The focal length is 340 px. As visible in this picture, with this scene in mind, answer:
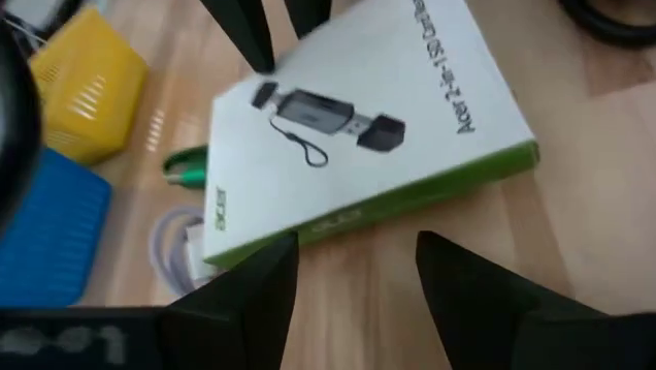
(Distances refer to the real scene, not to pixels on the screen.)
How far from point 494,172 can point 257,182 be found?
0.073m

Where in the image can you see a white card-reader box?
(358, 122)

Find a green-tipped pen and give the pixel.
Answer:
[186, 168]

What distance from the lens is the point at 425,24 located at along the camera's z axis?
10.2 cm

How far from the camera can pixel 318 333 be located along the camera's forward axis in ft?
0.375

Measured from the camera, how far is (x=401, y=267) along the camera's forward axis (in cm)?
10.7

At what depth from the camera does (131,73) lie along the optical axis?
28.1cm

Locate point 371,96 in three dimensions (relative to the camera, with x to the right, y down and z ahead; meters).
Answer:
(0.013, -0.027, 0.103)

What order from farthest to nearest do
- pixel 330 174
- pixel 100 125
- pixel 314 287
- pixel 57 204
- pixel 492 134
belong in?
pixel 100 125 → pixel 57 204 → pixel 314 287 → pixel 330 174 → pixel 492 134

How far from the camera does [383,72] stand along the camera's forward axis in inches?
4.08

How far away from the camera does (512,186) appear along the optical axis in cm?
9.8

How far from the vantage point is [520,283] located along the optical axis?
69 mm

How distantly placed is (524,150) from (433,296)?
0.145ft

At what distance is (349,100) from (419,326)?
2.85 inches

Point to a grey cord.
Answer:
[174,242]

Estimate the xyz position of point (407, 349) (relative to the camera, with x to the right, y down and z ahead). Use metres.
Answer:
(0.024, 0.049, 0.098)

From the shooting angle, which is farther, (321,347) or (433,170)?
(321,347)

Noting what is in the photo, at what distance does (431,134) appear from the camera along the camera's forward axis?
8.7 centimetres

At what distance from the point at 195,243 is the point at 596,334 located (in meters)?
0.123

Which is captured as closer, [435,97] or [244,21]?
[435,97]
